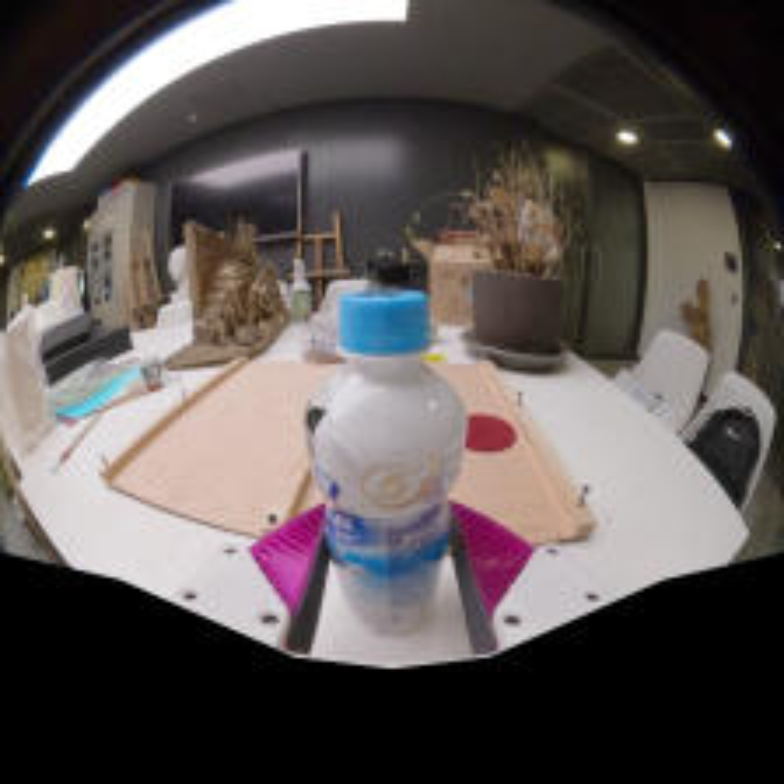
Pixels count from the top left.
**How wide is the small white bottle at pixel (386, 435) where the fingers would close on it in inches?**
1.9

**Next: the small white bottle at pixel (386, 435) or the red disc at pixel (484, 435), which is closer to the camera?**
small white bottle

